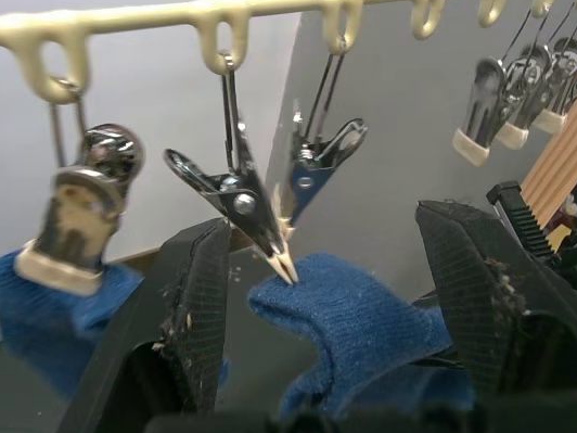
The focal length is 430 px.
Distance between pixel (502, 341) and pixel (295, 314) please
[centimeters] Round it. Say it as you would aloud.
seven centimetres
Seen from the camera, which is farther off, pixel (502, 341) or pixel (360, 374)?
pixel (360, 374)
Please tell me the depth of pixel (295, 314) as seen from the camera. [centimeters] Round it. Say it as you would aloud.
thirteen centimetres
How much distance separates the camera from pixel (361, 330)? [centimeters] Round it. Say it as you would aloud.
thirteen centimetres
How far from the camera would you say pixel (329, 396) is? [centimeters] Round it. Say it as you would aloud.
twelve centimetres
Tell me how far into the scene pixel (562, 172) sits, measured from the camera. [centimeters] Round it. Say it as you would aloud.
forty-four centimetres
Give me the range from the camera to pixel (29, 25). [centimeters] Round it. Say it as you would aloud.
nine centimetres
